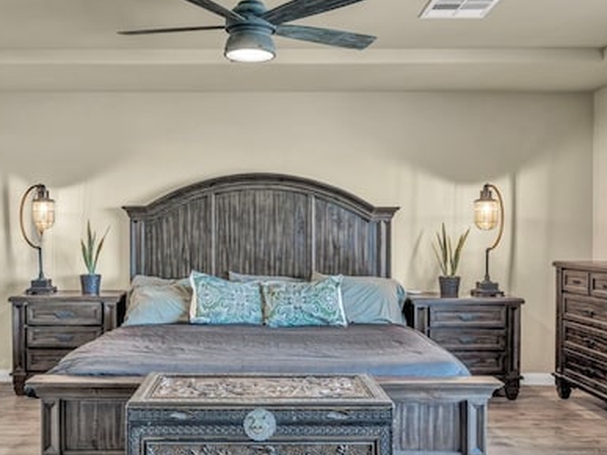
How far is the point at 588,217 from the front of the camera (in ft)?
18.0

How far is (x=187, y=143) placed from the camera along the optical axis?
5.17 m

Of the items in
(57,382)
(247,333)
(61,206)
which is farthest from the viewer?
(61,206)

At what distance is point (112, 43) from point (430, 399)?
3.17m

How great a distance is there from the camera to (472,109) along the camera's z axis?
5402 millimetres

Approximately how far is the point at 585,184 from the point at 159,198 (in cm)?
379

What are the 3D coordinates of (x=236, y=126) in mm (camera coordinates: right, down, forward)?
(-608, -899, 5196)

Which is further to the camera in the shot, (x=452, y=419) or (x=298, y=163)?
(x=298, y=163)

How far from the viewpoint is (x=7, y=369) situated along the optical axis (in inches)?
196

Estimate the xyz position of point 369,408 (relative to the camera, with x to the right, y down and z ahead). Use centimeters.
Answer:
(26, 74, 240)

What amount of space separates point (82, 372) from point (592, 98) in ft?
16.0

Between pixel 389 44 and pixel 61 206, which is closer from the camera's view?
pixel 389 44

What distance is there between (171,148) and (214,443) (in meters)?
3.33

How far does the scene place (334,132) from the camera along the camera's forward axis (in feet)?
17.3

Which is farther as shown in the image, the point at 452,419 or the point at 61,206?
the point at 61,206

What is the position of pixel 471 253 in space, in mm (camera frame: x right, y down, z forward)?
(1482, 234, 5358)

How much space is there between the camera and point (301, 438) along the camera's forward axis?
2.37 m

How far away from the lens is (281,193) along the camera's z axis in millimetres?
5015

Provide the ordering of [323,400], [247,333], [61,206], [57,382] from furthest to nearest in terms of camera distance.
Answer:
[61,206] > [247,333] > [57,382] > [323,400]

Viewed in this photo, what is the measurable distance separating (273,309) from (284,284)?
0.30 meters

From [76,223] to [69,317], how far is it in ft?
3.19

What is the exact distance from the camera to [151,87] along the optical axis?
16.2ft

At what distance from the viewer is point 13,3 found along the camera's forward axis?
3.38m
